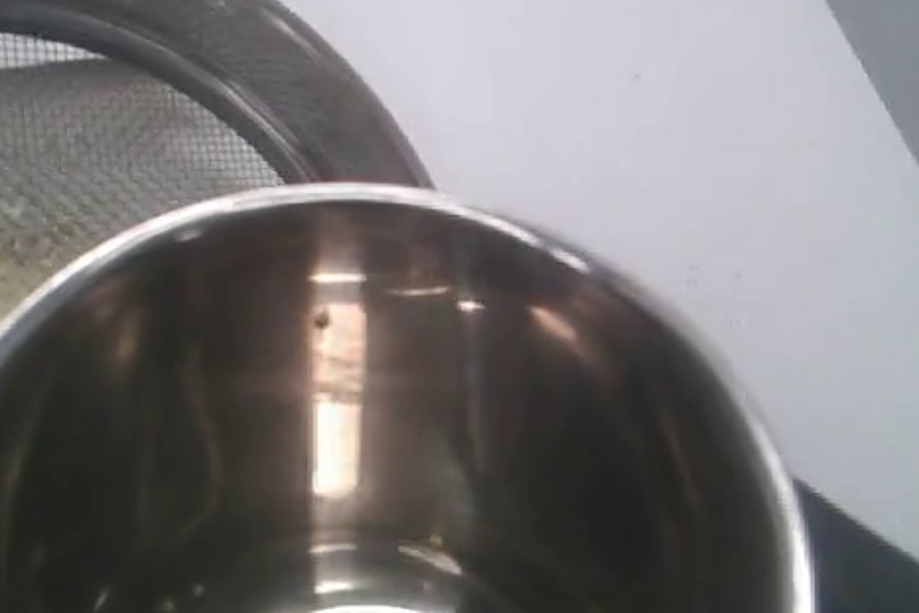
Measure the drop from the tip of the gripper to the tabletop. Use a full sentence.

The tool tip's height over the tabletop is 15.0 centimeters.

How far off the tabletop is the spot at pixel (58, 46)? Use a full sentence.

The spot at pixel (58, 46) is 1.7 centimeters above the tabletop.

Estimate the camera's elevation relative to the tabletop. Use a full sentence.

The camera is 25.9 centimeters above the tabletop.

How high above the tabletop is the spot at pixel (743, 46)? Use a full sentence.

The spot at pixel (743, 46) is 0.0 centimeters above the tabletop.

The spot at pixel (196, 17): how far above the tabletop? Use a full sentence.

The spot at pixel (196, 17) is 4.9 centimeters above the tabletop.

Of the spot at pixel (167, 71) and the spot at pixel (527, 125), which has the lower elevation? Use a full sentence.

The one that's lower is the spot at pixel (527, 125).

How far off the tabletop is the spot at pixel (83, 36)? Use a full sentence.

Measured up from the tabletop, the spot at pixel (83, 36) is at 2.3 centimeters.

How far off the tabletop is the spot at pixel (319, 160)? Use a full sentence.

Measured up from the tabletop, the spot at pixel (319, 160) is at 3.0 centimeters.

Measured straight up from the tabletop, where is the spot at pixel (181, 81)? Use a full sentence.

The spot at pixel (181, 81) is 2.1 centimeters above the tabletop.

